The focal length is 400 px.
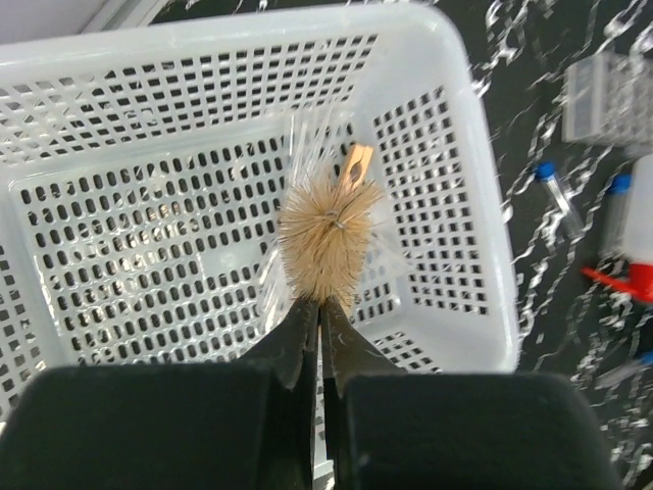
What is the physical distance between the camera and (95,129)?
254 millimetres

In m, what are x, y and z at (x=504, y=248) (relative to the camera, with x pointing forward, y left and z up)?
(0.268, -0.119, 0.000)

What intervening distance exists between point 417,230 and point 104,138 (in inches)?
9.43

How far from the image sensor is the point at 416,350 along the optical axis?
32.3 cm

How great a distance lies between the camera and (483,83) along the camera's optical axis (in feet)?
1.238

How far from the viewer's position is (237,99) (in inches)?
10.83

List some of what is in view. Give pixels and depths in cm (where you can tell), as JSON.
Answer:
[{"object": "white mesh basket", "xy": [449, 204]}, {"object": "tan bristle brush", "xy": [329, 240], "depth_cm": 14.2}]

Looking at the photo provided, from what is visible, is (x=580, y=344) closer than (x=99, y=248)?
No

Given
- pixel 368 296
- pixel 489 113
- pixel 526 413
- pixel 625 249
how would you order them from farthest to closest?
pixel 625 249, pixel 489 113, pixel 368 296, pixel 526 413

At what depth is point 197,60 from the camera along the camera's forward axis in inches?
8.80

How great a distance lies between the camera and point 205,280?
0.312m

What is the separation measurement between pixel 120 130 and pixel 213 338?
0.167 meters

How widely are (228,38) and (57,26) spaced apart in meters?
0.166

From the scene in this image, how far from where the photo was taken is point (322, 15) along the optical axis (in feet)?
0.742

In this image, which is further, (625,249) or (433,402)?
(625,249)

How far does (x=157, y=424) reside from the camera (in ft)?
0.104

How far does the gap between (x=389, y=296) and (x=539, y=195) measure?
19.2 cm

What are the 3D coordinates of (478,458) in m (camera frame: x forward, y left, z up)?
(0.032, -0.012, -0.017)
